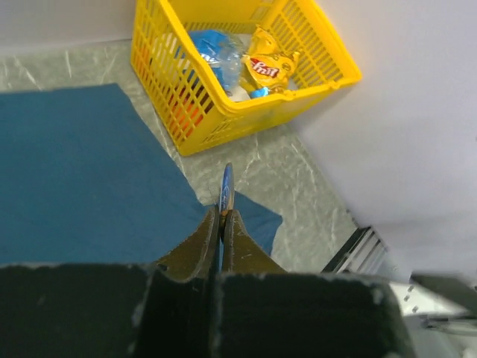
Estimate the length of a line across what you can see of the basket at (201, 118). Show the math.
Actual size ≈ 47.5 cm
Opposite edges: (142, 84), (329, 22)
Size in the image = √((329 - 142)² + (84 - 22)²) = 197 px
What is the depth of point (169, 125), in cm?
61.6
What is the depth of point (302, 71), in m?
0.773
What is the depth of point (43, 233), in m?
0.449
